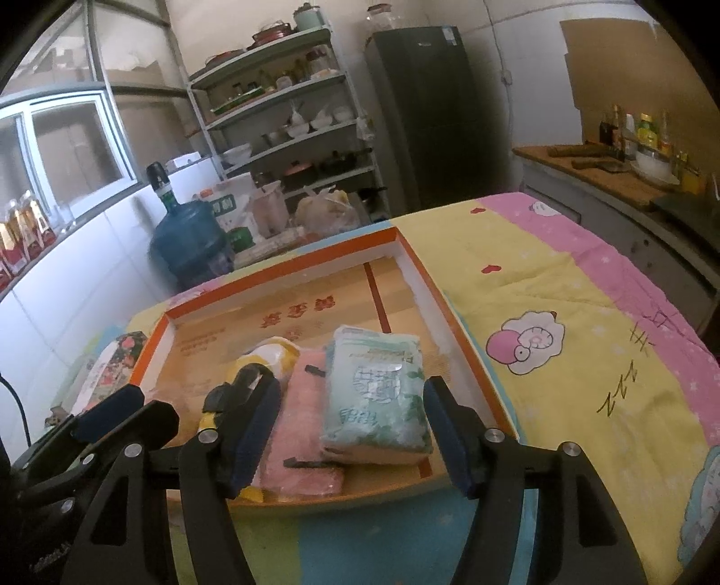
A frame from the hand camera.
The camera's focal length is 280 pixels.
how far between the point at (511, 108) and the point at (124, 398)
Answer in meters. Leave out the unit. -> 1.987
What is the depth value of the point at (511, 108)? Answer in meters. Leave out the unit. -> 1.165
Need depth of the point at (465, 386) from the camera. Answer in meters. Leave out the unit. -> 0.145
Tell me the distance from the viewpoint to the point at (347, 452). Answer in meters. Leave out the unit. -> 0.115
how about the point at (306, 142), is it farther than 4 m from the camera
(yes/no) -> no
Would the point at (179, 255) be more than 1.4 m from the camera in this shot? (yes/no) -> no
